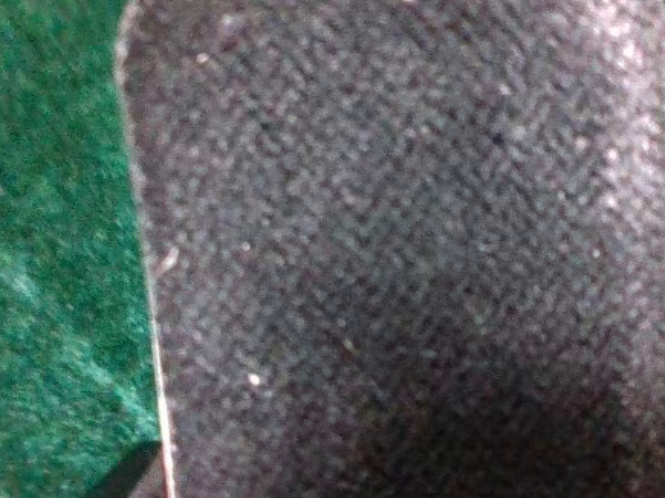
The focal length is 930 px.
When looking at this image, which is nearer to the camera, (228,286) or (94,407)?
(228,286)

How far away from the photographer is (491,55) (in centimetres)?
9.0

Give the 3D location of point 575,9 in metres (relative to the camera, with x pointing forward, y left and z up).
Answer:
(0.090, -0.024, 0.023)

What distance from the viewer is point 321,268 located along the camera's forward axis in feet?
0.303

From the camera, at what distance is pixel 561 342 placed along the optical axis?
0.302 ft

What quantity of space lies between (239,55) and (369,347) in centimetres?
3.1

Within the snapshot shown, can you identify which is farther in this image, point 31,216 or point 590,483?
point 31,216

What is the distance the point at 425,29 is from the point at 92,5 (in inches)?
3.20

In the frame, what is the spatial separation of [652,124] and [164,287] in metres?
0.051

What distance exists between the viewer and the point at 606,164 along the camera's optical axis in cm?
9.1

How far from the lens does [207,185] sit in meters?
0.092

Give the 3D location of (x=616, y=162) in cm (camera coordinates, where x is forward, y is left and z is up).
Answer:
(9.1, -2.8, 0.9)

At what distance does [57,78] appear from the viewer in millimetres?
158

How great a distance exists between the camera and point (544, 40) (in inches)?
3.54

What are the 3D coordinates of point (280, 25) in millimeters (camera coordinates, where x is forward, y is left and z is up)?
(91, 5, 22)

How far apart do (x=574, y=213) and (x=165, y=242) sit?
4.0 centimetres

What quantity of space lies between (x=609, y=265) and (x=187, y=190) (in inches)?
1.67

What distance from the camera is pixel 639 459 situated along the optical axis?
0.305 ft

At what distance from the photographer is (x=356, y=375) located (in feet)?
0.305
